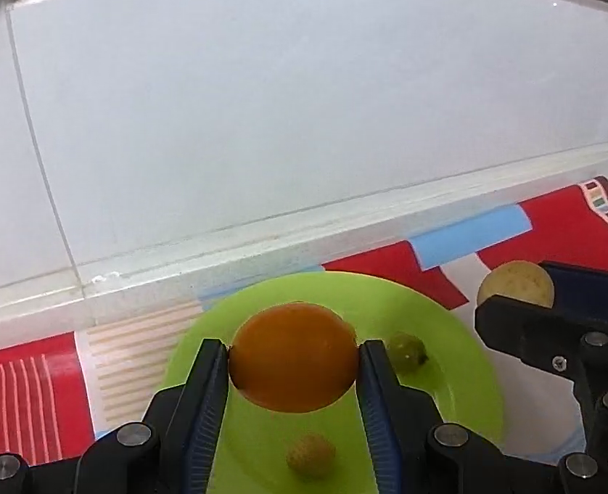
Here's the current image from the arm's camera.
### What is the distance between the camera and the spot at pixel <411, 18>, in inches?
It's roughly 11.2 inches from the lens.

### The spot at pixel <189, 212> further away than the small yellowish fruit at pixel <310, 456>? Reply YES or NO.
YES

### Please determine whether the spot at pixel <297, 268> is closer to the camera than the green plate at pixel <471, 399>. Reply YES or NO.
NO

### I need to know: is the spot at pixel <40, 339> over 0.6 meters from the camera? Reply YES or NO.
NO

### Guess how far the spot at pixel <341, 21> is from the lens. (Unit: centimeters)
Depth: 26.6 centimeters.

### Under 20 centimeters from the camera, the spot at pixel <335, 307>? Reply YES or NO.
NO

